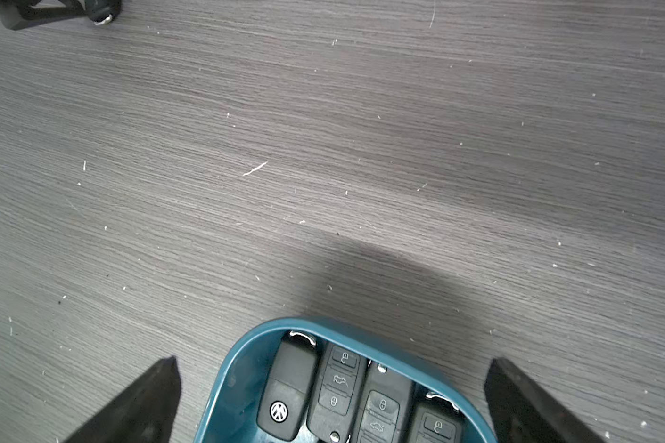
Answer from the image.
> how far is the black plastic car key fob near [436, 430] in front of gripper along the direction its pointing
5 centimeters.
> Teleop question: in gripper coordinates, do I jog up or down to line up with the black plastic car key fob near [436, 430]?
Down.
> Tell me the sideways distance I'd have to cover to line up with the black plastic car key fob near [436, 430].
6 centimeters right.
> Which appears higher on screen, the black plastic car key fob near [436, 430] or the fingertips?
The fingertips.
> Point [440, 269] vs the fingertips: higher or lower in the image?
Higher.
